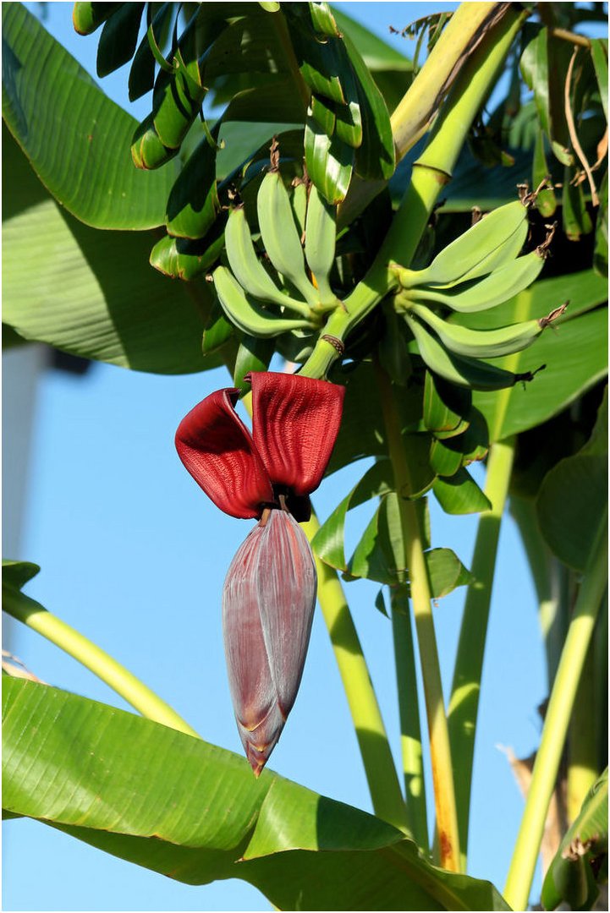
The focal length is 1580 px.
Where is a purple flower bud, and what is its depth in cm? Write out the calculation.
Location: (266, 628)
Edges: (255, 774), (277, 510)
Size in pixels = sqrt((277 - 255)^2 + (774 - 510)^2) = 265 px
Physical size ≈ 18.5 cm
Distance = focal length * physical size / size in pixels = 1580 * 18.5 / 265 = 110.3 cm
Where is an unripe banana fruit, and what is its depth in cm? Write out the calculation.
Location: (283, 236)
Edges: (264, 177), (311, 307)
Size in pixels = sqrt((311 - 264)^2 + (307 - 177)^2) = 138 px
Physical size ≈ 11.8 cm
Distance = focal length * physical size / size in pixels = 1580 * 11.8 / 138 = 135.1 cm
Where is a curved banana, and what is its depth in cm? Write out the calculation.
Location: (485, 287)
Edges: (406, 297), (543, 265)
Size in pixels = sqrt((543 - 406)^2 + (297 - 265)^2) = 141 px
Physical size ≈ 12.5 cm
Distance = focal length * physical size / size in pixels = 1580 * 12.5 / 141 = 140.1 cm
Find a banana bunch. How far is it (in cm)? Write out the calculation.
Location: (470, 293)
Edges: (445, 379), (516, 200)
Size in pixels = sqrt((516 - 445)^2 + (379 - 200)^2) = 193 px
Physical size ≈ 17.2 cm
Distance = focal length * physical size / size in pixels = 1580 * 17.2 / 193 = 140.8 cm
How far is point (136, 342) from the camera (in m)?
2.011
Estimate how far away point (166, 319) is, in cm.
199.2
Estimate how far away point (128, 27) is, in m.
1.473
